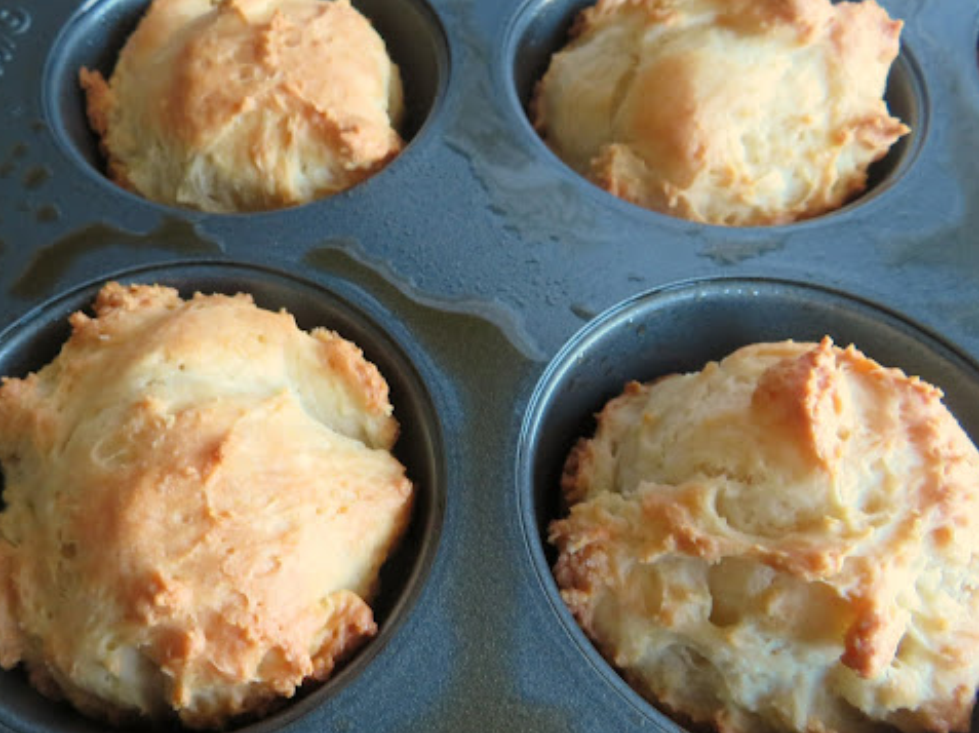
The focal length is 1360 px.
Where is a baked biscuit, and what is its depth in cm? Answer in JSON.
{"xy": [185, 510], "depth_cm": 16.6}
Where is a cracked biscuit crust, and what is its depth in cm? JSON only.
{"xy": [791, 553], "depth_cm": 16.4}
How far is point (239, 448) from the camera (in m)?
0.171
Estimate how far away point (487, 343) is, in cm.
18.6
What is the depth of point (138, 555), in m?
0.164
